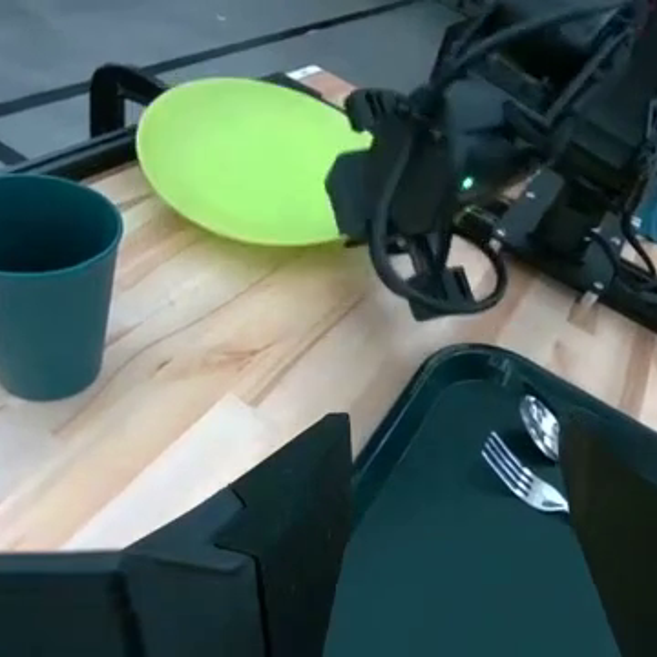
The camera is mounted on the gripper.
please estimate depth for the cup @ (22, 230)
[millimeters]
~323 mm
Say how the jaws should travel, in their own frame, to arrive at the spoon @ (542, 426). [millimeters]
93 mm to the right; 154 mm down; 287 mm forward
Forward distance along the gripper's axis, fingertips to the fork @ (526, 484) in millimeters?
~242 mm
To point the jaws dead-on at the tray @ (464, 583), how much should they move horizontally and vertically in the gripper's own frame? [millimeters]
26 mm to the right; 193 mm down
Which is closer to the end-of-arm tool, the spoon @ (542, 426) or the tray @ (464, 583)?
the tray
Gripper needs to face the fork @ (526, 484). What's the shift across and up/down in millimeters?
74 mm to the right; 174 mm down
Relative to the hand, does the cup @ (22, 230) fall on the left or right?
left
